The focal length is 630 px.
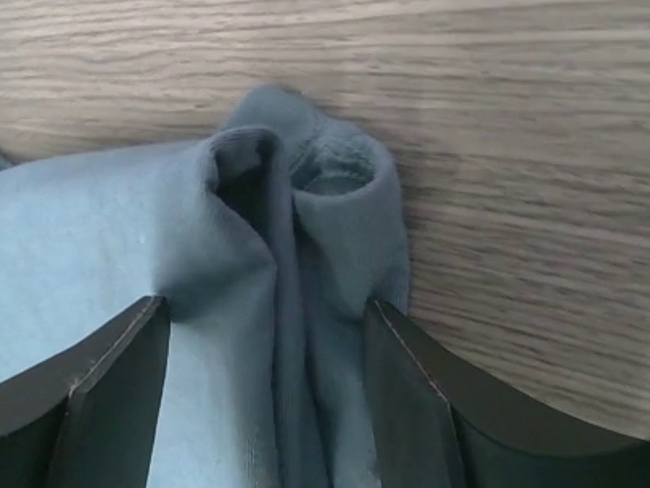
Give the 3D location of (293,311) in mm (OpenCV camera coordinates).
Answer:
(-7, 15, 142)

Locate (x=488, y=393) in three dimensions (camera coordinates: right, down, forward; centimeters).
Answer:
(2.3, 2.1, 9.1)

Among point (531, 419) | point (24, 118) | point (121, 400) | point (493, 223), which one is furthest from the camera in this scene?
point (24, 118)

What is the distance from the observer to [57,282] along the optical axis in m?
0.180

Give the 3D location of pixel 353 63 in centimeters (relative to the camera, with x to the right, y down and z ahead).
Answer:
(0.6, -4.2, 14.8)

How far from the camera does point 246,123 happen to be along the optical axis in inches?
6.27

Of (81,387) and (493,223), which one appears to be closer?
(81,387)

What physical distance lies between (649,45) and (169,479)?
15.0 centimetres

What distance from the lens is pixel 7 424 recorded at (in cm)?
6.9

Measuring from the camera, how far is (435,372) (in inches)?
3.86

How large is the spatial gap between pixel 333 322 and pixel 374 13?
7.1 centimetres

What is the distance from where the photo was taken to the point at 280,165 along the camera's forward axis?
0.141 m

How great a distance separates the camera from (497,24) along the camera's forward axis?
0.130 m

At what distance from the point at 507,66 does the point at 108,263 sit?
109 millimetres

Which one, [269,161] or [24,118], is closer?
[269,161]

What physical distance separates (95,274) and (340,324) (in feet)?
0.232

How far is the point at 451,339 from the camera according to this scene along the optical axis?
0.146 meters

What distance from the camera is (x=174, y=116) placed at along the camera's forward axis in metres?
0.182

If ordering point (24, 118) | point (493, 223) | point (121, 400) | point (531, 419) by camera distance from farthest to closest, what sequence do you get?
point (24, 118) > point (493, 223) > point (121, 400) > point (531, 419)

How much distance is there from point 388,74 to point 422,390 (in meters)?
0.078

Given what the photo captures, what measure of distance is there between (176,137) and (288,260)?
0.215 ft

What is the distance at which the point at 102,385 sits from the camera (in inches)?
3.57

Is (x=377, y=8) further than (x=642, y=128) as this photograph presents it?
Yes
